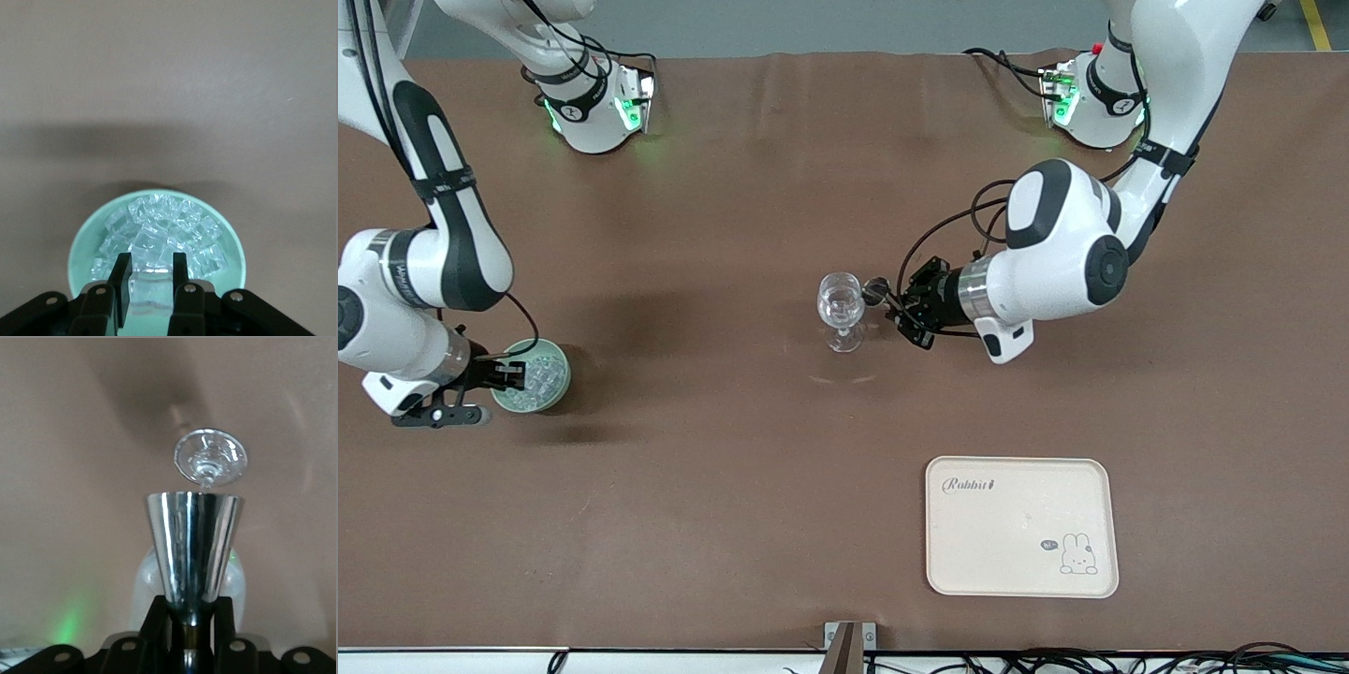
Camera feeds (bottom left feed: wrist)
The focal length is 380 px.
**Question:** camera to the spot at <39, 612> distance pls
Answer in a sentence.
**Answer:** Relative to the camera, the spot at <39, 612> sits at a depth of 67.1 centimeters.

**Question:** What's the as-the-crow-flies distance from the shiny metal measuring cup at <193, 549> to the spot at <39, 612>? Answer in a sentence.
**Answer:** The straight-line distance between the shiny metal measuring cup at <193, 549> and the spot at <39, 612> is 60.3 centimeters.

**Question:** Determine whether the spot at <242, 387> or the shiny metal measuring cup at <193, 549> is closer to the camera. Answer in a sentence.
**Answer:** Between the spot at <242, 387> and the shiny metal measuring cup at <193, 549>, the one more in the foreground is the shiny metal measuring cup at <193, 549>.

